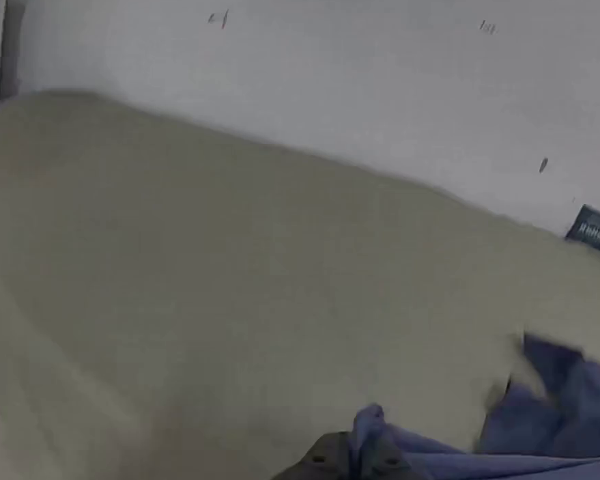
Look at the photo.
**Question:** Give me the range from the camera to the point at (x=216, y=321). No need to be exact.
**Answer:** 36 cm

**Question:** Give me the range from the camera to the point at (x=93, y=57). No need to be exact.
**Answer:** 92 cm

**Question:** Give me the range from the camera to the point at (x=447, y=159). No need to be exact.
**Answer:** 101 cm

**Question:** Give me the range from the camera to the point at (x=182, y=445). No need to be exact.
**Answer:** 24 cm

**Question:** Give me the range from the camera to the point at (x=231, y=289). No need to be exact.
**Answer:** 41 cm

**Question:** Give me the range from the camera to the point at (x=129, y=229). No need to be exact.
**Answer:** 45 cm

